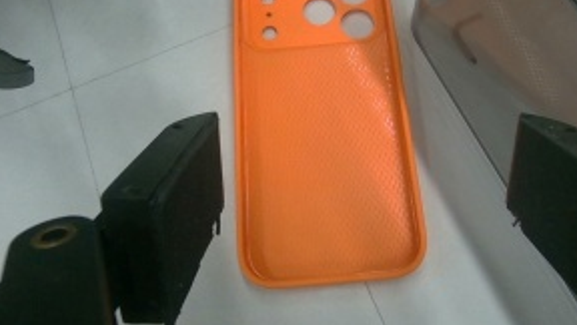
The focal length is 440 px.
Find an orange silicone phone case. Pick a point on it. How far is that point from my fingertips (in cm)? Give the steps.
Where the fingertips would meet: pixel (360, 145), depth ~ 11.2 cm
Orange silicone phone case: pixel (329, 115), depth ~ 19.9 cm
Forward = object depth - fingertip depth = 19.9 - 11.2 = 8.7 cm
Right of the fingertips ~ -0.7 cm
Down from the fingertips ~ -0.8 cm
Distance = sqrt(forward**2 + right**2 + down**2) = sqrt(8.7**2 + (-0.7)**2 + (-0.8)**2) = 8.8 cm
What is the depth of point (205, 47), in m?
0.22
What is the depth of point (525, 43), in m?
0.13
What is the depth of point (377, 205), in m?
0.18
